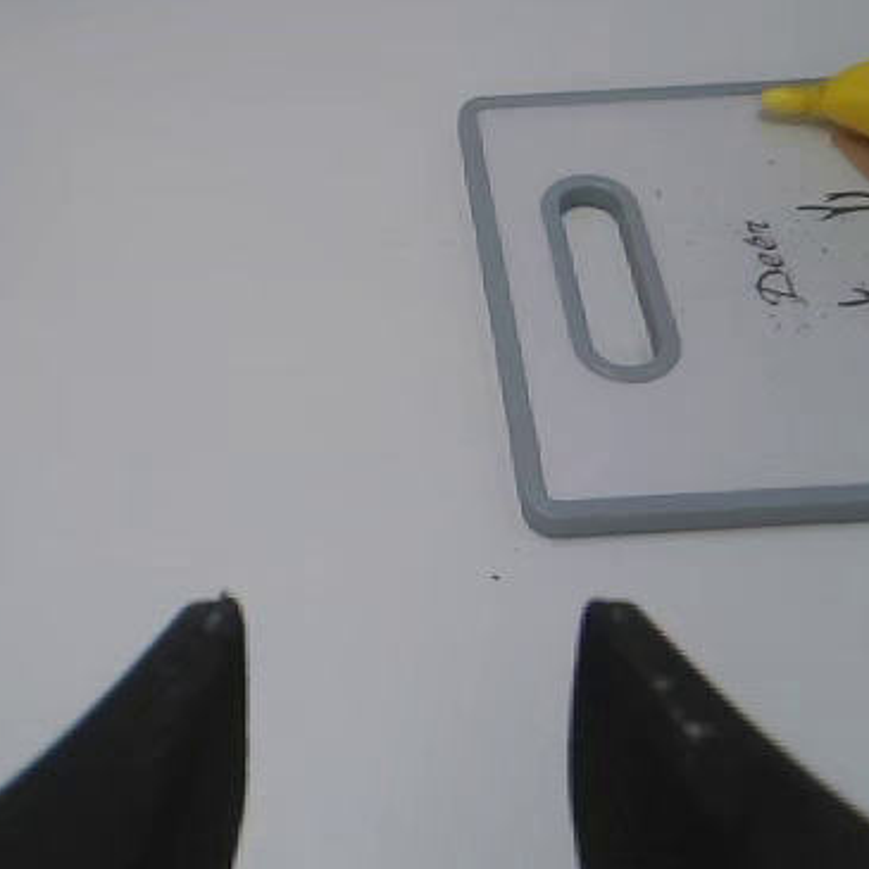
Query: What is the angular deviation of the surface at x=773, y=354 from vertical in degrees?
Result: around 90 deg
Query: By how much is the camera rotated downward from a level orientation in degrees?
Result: around 53 deg
